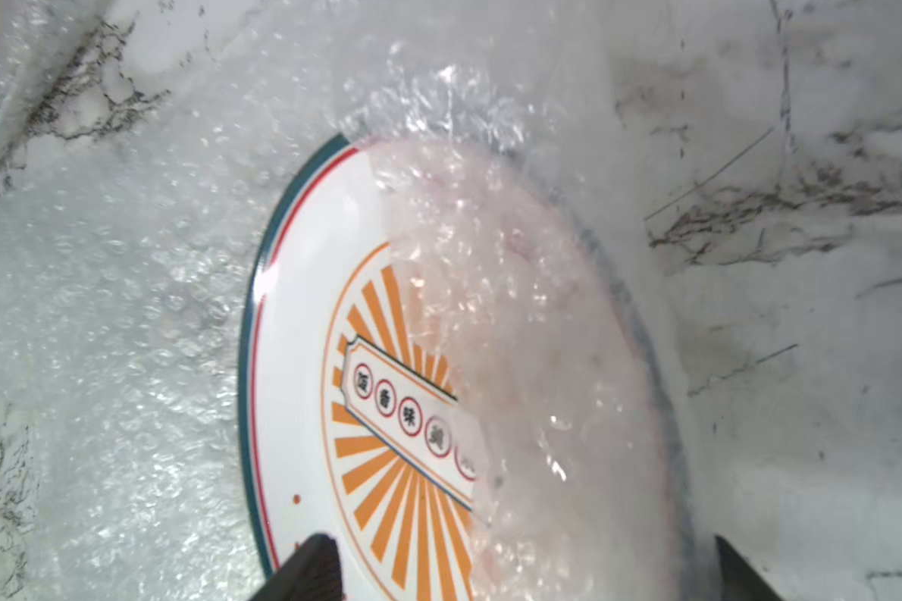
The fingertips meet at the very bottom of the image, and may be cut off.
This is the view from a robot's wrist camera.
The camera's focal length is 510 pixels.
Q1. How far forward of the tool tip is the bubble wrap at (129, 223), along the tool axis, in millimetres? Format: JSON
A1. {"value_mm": 156}

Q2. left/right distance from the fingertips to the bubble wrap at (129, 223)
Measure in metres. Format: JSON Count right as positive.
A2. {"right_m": -0.181}

